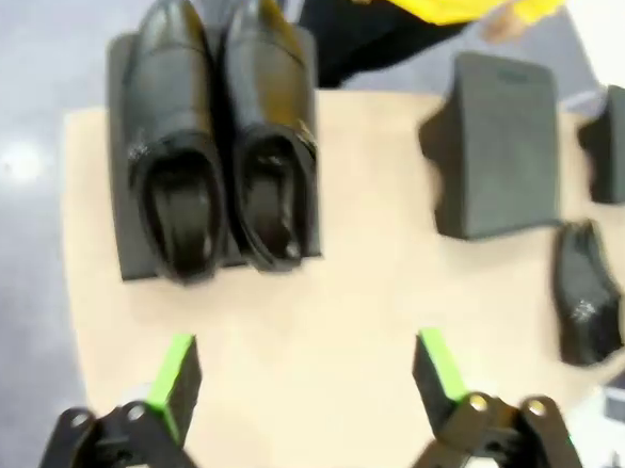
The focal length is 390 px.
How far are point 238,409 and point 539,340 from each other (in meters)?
0.50

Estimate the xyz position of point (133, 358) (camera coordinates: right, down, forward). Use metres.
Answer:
(-0.205, 0.144, 0.397)

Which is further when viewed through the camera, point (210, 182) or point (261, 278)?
point (261, 278)

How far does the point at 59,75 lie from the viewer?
1.17m

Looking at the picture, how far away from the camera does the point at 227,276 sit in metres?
0.44

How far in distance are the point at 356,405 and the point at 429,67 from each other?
57.60 inches

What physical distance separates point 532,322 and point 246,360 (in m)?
0.47

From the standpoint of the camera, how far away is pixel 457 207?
0.48 meters

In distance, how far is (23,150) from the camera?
3.665 ft

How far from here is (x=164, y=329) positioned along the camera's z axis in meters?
0.41

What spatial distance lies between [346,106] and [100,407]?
49.8 centimetres

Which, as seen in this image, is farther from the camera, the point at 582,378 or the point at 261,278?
the point at 582,378

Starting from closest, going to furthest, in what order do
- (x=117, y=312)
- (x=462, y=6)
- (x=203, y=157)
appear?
(x=203, y=157), (x=117, y=312), (x=462, y=6)

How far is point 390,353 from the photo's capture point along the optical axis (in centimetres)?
48.8

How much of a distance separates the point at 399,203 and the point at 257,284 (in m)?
0.22

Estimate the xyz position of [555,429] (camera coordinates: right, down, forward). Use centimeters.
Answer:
(6.5, 5.2, 7.9)

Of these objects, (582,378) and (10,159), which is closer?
(582,378)

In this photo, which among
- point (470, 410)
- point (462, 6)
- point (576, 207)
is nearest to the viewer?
point (470, 410)

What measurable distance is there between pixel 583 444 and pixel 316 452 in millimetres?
750

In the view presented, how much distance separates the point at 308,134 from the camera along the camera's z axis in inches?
12.24

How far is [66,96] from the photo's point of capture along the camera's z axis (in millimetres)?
1177

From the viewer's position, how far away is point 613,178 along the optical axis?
58.9cm

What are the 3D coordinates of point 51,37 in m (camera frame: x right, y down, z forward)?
(-1.058, -0.798, 1.171)
